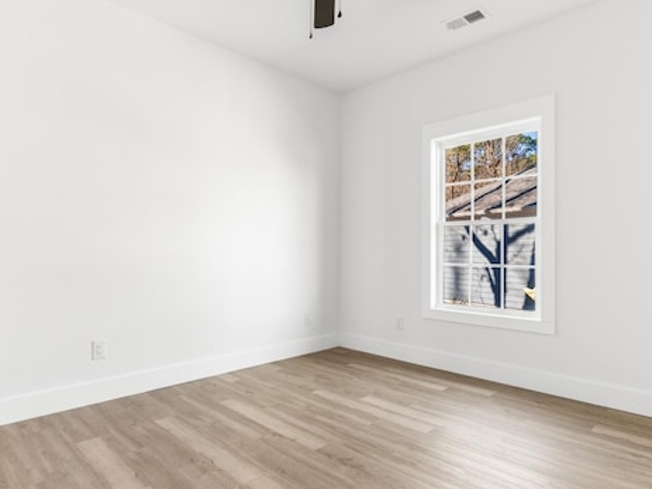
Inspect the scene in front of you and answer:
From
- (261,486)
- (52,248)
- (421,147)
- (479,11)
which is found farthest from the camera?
(421,147)

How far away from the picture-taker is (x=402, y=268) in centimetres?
417

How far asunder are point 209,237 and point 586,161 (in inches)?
113

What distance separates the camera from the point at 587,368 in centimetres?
313

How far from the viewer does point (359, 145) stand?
15.0ft

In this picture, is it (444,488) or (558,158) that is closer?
(444,488)

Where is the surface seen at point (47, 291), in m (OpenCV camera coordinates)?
(-1.80, 0.30, 2.60)

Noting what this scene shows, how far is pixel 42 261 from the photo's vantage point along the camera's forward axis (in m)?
2.59

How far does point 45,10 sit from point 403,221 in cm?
324

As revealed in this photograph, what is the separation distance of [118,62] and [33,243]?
1.41m

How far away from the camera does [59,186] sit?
8.76ft

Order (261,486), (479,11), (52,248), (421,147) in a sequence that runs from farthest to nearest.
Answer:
(421,147), (479,11), (52,248), (261,486)

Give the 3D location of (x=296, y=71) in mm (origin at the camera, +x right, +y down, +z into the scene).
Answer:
(-301, -1677, 4156)

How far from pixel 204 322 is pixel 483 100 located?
294 cm

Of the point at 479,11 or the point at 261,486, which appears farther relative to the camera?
the point at 479,11

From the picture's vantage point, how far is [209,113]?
139 inches

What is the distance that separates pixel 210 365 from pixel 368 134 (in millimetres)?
2759

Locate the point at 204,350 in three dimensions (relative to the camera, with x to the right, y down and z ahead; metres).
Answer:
(-1.01, 0.88, 3.46)

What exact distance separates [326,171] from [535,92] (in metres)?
2.04

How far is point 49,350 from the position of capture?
2608 millimetres

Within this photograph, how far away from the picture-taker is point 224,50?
3.63m

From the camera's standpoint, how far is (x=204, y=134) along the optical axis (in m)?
3.49

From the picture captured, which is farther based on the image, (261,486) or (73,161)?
(73,161)
